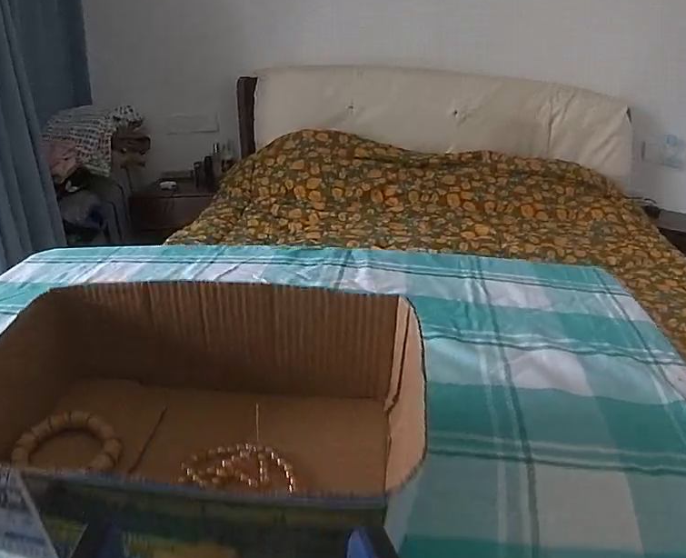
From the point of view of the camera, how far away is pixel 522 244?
1743 mm

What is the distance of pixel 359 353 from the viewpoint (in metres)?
0.41

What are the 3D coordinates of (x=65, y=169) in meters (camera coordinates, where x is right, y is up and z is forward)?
(-1.100, 0.489, 2.064)

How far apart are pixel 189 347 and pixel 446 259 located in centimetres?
42.8

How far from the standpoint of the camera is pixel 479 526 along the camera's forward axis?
1.029ft

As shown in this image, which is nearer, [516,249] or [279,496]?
[279,496]

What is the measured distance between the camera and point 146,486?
0.745 feet

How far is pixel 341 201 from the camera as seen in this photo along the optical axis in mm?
2016

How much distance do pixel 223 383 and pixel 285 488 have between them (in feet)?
0.43

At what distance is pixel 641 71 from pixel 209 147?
2.09 m

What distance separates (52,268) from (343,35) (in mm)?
1952

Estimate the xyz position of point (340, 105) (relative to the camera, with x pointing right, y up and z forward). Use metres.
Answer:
(0.010, 0.728, 2.279)

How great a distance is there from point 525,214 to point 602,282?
4.454 feet

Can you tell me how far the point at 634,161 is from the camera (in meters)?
2.37

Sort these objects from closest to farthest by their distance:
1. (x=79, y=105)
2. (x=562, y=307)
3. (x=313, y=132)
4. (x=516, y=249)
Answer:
(x=562, y=307) → (x=516, y=249) → (x=313, y=132) → (x=79, y=105)

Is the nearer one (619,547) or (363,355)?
(619,547)

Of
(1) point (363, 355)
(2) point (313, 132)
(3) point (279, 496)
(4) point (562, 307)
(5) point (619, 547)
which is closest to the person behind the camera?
(3) point (279, 496)

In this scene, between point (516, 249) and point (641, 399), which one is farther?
point (516, 249)

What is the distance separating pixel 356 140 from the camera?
2.23 m

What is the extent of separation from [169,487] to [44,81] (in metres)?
2.54

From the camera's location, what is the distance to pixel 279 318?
410mm

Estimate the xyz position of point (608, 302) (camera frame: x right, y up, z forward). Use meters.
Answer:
(0.331, -0.015, 0.640)

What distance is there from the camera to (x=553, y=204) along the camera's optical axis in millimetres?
2033
